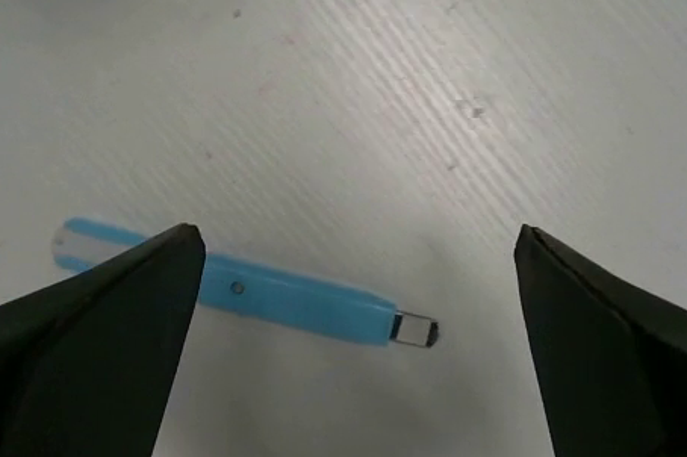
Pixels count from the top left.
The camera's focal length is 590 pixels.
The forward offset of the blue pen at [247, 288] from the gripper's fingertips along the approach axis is 21 mm.
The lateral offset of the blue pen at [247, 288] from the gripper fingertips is 43 mm to the left.
